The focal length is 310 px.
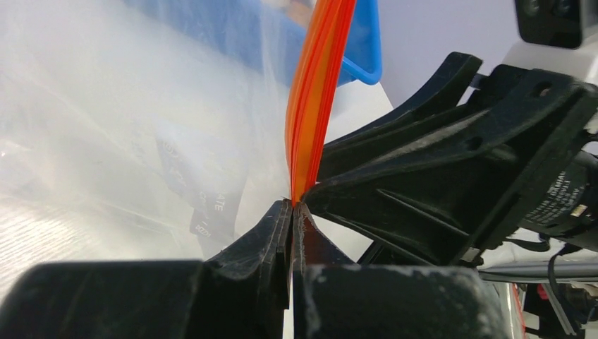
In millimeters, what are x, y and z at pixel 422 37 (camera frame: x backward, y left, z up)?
(-657, -258, 294)

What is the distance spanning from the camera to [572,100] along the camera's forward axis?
4.64 inches

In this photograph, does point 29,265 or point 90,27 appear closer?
point 29,265

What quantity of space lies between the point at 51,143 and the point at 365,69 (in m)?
0.411

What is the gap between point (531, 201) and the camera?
0.144 m

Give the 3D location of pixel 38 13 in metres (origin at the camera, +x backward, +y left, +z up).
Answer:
(-0.313, 0.273, 0.164)

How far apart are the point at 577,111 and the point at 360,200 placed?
9.3 centimetres

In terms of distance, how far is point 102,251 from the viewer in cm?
29.2

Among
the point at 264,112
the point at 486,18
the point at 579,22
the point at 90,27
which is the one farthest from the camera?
the point at 486,18

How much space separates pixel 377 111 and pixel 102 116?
0.521 metres

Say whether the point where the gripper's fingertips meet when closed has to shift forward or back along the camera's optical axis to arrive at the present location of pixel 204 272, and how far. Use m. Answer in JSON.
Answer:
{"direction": "back", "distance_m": 0.113}

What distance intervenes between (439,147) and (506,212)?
4.6cm

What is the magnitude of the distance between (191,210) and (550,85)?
1.112ft

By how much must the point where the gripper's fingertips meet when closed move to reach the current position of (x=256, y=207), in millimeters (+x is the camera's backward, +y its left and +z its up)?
(-265, 59, -31)

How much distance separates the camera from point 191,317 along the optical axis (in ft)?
0.109

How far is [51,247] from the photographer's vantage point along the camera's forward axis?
0.270 metres

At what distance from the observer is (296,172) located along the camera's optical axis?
0.135 m

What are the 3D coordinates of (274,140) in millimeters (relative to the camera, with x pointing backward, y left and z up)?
(-465, 43, 49)

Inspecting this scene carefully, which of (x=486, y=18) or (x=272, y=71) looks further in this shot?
(x=486, y=18)

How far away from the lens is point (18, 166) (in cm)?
27.1

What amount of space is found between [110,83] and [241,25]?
23.2 centimetres

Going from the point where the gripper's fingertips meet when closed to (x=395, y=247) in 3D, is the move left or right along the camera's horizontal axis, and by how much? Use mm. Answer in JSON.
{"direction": "right", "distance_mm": 52}

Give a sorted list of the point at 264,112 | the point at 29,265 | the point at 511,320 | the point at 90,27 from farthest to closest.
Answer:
1. the point at 511,320
2. the point at 264,112
3. the point at 90,27
4. the point at 29,265

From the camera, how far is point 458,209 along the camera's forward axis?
14.7 centimetres

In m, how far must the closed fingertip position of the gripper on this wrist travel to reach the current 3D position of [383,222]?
0.046

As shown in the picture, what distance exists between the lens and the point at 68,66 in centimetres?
31.7

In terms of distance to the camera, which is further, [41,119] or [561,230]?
[41,119]
